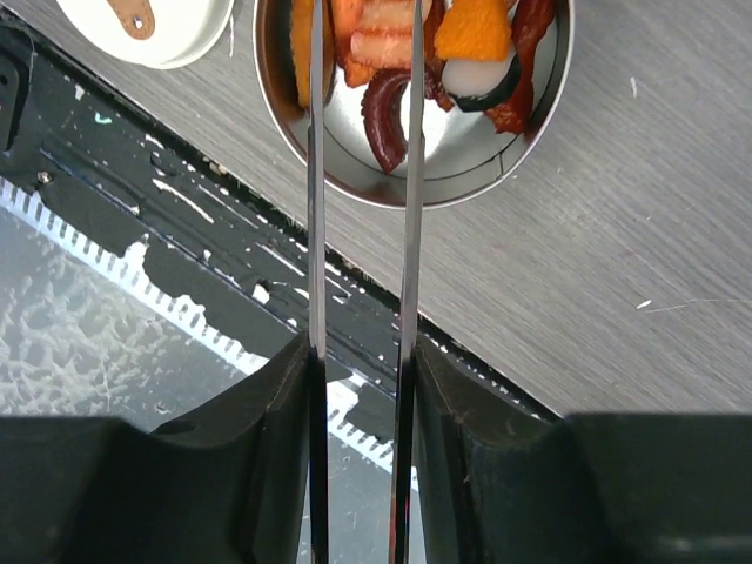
- How far should you strafe to line up with the food located at (301,18)?
- left: 3.0 cm
- What's the approach distance from the fingertips to the food located at (301,18)?
- roughly 15.0 cm
- how far is the brown strap handle away from the gripper tips
- roughly 22.1 cm
